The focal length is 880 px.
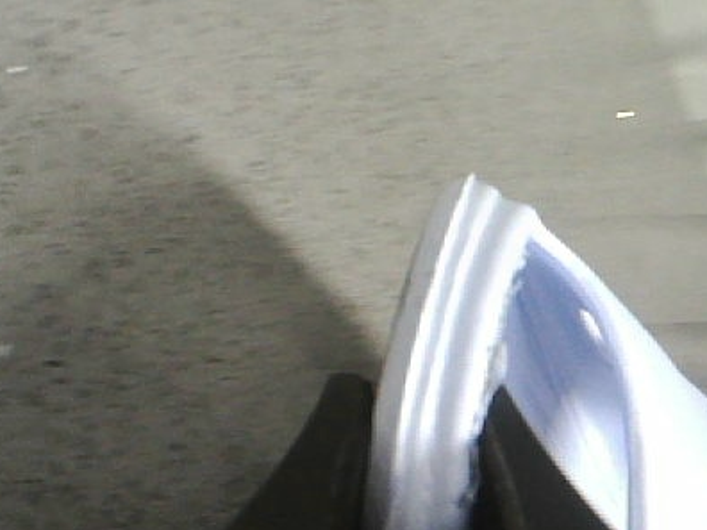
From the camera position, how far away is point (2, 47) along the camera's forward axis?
187 millimetres

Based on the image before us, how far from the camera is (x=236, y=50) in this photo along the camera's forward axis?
24.6 cm

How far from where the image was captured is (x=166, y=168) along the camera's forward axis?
22.3 cm

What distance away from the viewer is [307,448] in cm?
9.4

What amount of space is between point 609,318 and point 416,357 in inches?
2.68

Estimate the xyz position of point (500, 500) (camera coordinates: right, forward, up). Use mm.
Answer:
(14, 85, -22)

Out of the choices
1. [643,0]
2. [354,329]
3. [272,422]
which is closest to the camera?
[272,422]

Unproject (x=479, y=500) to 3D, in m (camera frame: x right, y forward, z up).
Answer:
(0.013, 0.093, -0.024)

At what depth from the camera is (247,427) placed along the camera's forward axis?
24.4cm

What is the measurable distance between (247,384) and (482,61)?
0.197m

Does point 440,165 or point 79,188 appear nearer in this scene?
point 79,188

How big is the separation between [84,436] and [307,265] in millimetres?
88

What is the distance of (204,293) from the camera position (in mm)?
232

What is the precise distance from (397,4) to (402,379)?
24.8cm

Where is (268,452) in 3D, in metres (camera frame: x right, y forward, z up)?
(-0.023, 0.250, -0.051)

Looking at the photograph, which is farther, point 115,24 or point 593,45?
point 593,45

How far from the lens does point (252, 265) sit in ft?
0.813

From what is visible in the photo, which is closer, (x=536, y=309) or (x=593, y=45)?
(x=536, y=309)

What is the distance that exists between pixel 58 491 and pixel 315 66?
0.144 meters

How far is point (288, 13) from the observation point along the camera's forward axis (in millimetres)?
266

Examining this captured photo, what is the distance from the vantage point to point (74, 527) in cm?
19.9

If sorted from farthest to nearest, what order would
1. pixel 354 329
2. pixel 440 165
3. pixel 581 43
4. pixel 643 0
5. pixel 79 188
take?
pixel 643 0 → pixel 581 43 → pixel 440 165 → pixel 354 329 → pixel 79 188

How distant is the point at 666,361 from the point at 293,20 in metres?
0.160
